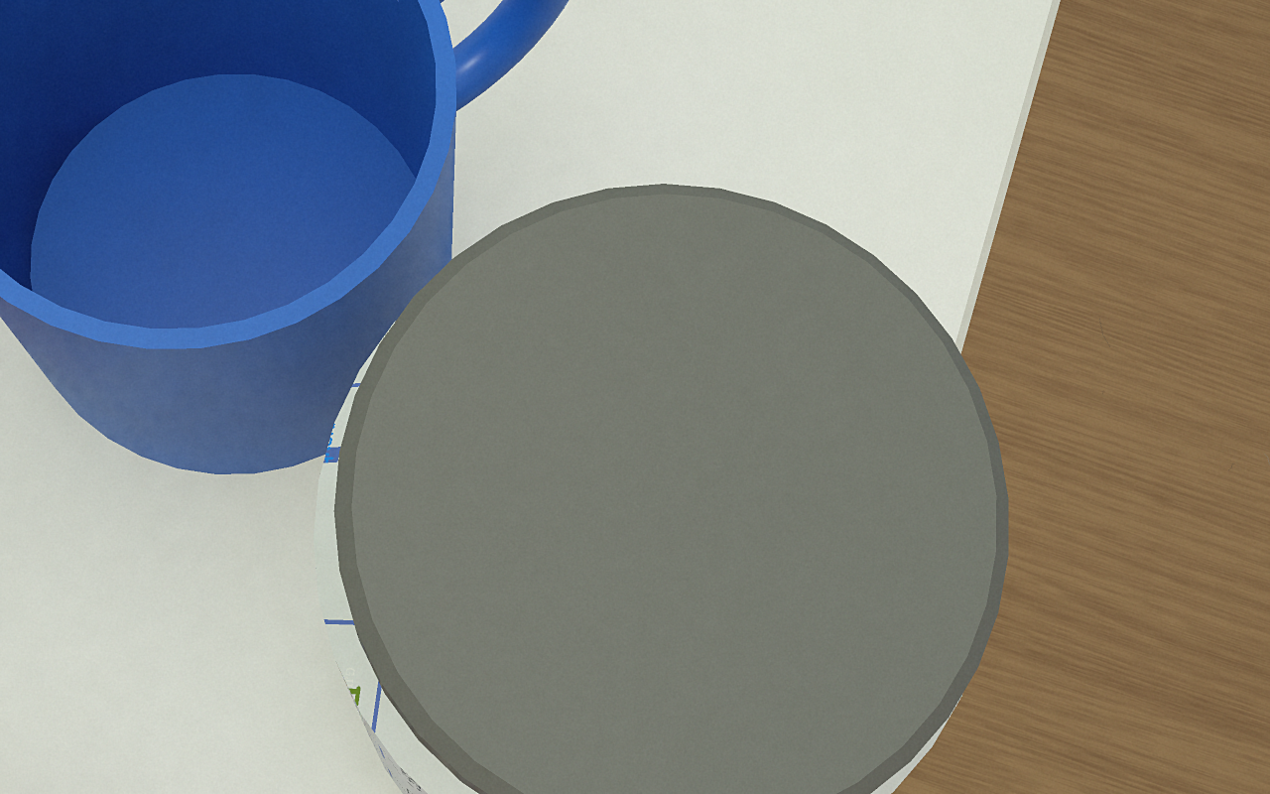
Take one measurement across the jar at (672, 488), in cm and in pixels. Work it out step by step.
Physical span ≈ 8.1 cm
Endpoints: (317, 488), (1006, 488)
Span in pixels = 1006 - 317 = 689 px
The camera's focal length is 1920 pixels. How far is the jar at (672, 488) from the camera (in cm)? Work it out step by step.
Depth = focal length * physical span / span in pixels = 1920 * 8.1 / 689 = 22.6 cm
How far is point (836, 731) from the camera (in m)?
0.211
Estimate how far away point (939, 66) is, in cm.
38.8
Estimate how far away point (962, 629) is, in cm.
21.5
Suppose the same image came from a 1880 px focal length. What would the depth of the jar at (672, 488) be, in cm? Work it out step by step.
Depth = focal length * physical span / span in pixels = 1880 * 8.1 / 689 = 22.1 cm
